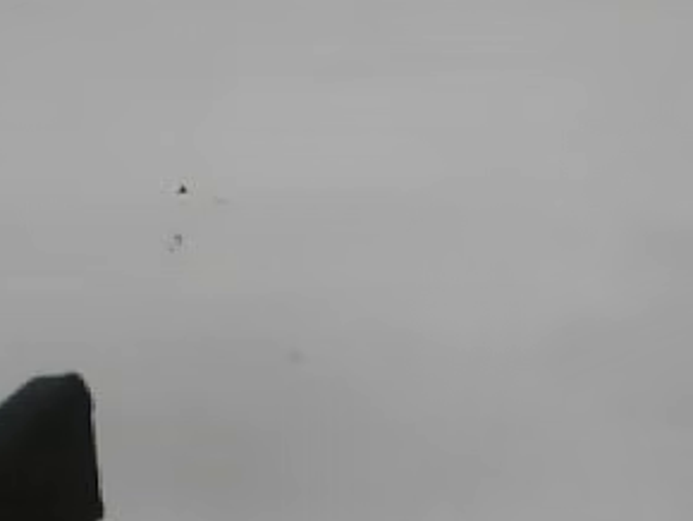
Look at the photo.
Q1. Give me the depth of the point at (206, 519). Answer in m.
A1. 0.352 m

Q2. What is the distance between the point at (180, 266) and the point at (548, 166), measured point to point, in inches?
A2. 4.9 in

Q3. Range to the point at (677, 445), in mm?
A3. 355 mm

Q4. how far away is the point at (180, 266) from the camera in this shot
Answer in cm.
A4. 39.4 cm

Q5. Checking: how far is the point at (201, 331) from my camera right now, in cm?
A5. 38.2 cm

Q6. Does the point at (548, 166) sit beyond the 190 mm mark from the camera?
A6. Yes

